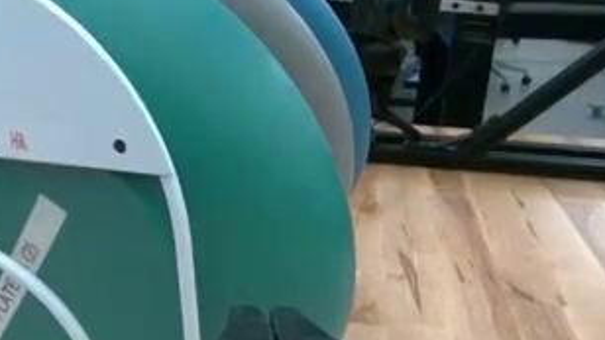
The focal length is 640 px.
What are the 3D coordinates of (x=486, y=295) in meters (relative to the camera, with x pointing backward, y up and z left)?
(-0.511, -0.099, -0.140)

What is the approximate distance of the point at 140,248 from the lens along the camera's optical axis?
217mm

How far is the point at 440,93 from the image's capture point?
54.51 inches

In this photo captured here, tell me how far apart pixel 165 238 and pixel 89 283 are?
0.042 m

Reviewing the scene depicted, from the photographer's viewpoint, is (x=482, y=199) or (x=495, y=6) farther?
(x=482, y=199)

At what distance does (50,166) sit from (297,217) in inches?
3.45

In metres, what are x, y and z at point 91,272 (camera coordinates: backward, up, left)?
(-0.226, -0.038, 0.079)

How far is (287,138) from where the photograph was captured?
0.697 ft

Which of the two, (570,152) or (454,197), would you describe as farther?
(570,152)

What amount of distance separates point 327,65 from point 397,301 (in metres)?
0.232

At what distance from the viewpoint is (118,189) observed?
0.210 metres

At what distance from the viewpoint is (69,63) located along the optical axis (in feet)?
0.623

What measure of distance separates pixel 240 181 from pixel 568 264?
45.0 centimetres

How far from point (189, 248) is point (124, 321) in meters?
0.054

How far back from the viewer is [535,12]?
1268 millimetres

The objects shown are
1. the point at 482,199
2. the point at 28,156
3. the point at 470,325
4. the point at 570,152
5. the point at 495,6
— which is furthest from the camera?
the point at 570,152

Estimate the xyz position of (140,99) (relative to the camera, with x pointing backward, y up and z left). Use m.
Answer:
(-0.191, 0.021, 0.049)

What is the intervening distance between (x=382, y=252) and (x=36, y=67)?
1.371ft

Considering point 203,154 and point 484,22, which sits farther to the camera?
point 484,22

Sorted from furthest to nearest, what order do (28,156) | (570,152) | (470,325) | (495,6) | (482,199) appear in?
(570,152), (482,199), (495,6), (470,325), (28,156)

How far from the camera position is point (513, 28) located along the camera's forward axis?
4.242 feet

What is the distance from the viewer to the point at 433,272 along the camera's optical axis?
0.543 meters

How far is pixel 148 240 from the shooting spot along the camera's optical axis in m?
0.214
